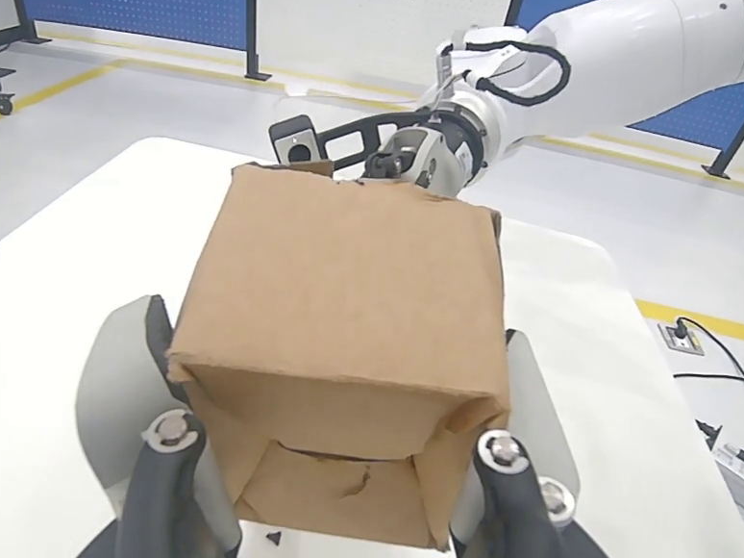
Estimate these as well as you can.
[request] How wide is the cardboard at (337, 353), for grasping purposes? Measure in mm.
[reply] approx. 68 mm
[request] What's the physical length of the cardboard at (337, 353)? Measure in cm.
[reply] approx. 9.7 cm
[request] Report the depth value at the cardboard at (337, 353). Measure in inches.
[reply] approx. 3.6 in
